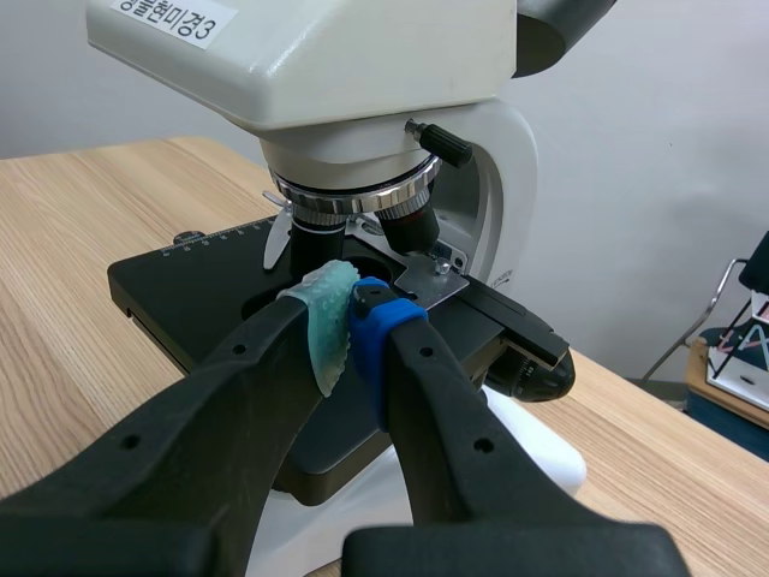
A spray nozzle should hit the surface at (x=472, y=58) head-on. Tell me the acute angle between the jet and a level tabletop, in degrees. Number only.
3

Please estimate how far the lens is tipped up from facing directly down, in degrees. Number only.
56

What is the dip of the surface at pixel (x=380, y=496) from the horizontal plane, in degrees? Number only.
53

